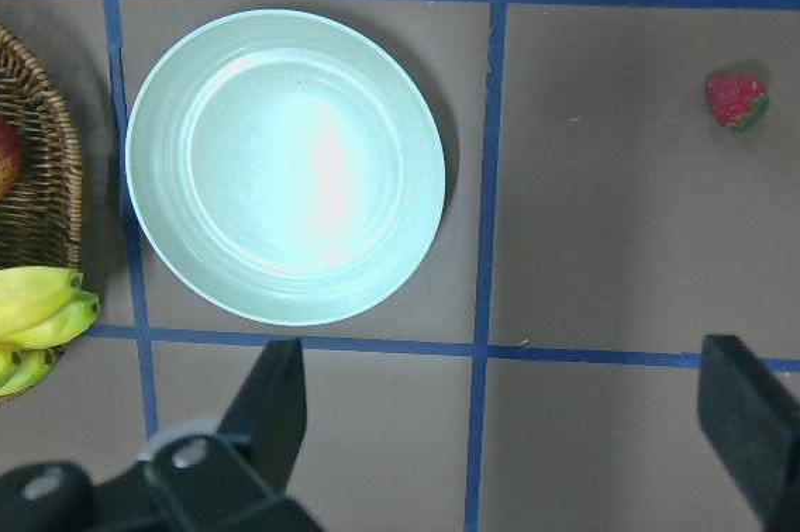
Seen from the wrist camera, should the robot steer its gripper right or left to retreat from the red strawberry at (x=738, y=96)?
left
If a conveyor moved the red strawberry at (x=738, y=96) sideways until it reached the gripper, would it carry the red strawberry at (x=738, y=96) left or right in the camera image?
left
